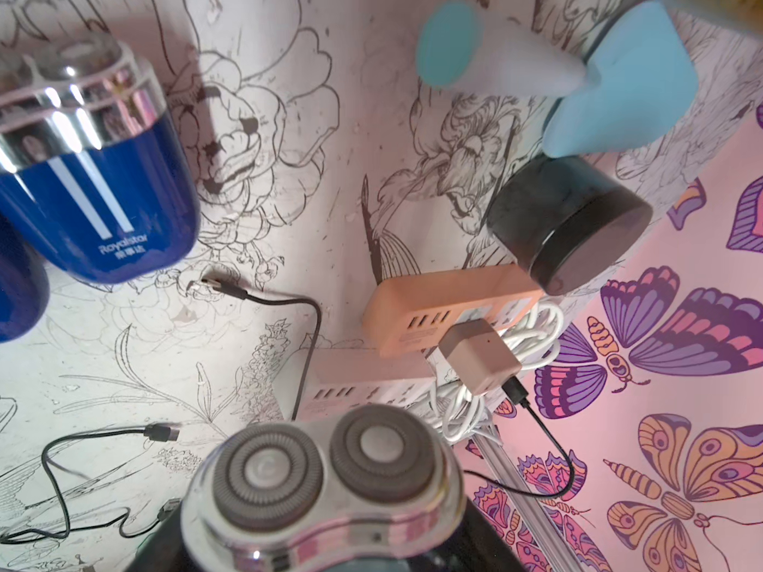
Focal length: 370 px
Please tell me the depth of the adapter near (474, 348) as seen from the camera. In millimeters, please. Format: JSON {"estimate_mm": 271}
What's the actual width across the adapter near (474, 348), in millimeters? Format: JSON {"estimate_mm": 44}
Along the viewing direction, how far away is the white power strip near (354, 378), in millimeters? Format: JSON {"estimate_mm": 287}
